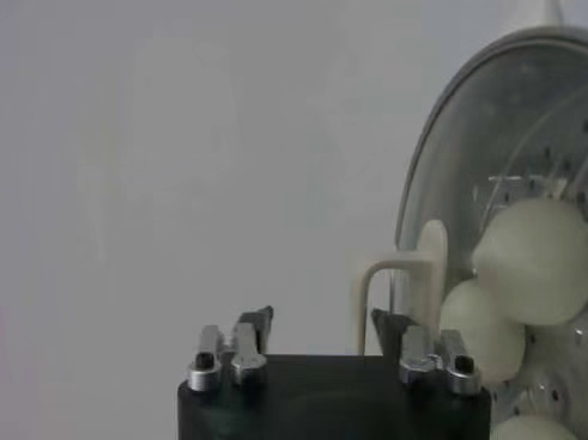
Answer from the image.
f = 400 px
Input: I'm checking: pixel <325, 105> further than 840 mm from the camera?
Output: Nope
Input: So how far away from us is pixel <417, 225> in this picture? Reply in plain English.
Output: 305 mm from the camera.
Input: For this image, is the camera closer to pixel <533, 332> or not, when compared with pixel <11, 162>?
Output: Yep
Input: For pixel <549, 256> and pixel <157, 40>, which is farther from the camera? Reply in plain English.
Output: The farther one is pixel <157, 40>.
